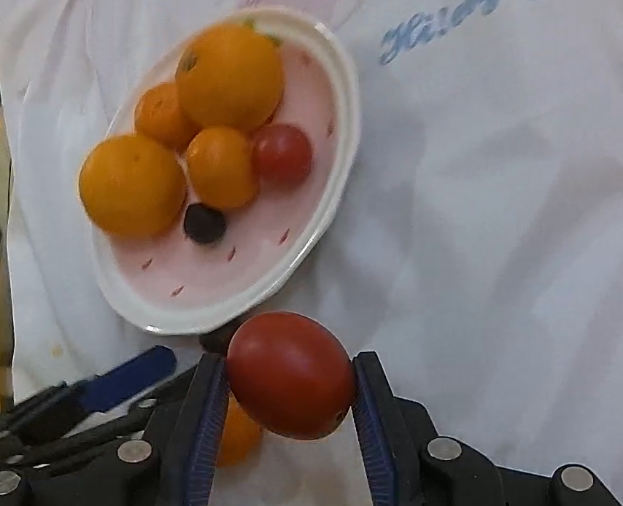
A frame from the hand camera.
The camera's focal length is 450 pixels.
pixel (462, 348) depth (from camera) = 16 cm
distant one of pixel (525, 98), pixel (360, 1) = pixel (360, 1)
pixel (90, 162) depth = 23 cm
depth of pixel (606, 219) = 14 cm
greater camera distance (pixel (200, 437), pixel (125, 160)) = pixel (125, 160)
